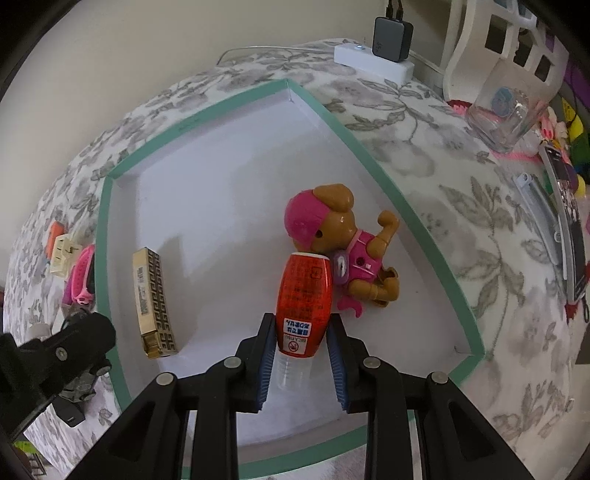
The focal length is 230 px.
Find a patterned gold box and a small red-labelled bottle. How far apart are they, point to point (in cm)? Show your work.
Patterned gold box: pixel (158, 342), depth: about 11.9 cm
Small red-labelled bottle: pixel (304, 304), depth: about 11.0 cm
Difference in the image plane: about 9.8 cm
Depth difference = 11.9 - 11.0 = 0.9 cm
Distance = sqrt(difference in the image plane^2 + depth difference^2) = sqrt(9.8^2 + 0.9^2) = 9.8 cm
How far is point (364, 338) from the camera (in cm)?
12.7
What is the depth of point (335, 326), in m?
0.103
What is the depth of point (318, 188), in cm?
11.9
